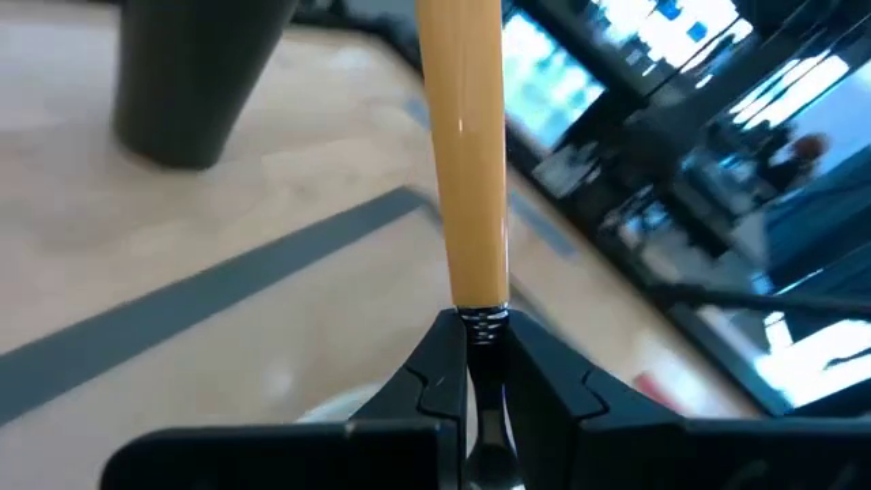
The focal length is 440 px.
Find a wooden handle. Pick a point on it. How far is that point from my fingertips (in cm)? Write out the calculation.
Where the fingertips would meet: pixel (480, 326), depth ≈ 11.0 cm
Wooden handle: pixel (457, 22), depth ≈ 8.5 cm
Ahead = object depth - fingertip depth = 8.5 - 11.0 = -2.5 cm
Right of the fingertips ≈ -0.6 cm
Down from the fingertips ≈ -6.3 cm
Distance = √(ahead² + right² + down²) = √((-2.5)² + (-0.6)² + (-6.3)²) = 6.8 cm
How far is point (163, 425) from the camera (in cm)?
17.7
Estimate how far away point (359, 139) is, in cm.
40.4
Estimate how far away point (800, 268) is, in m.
3.513
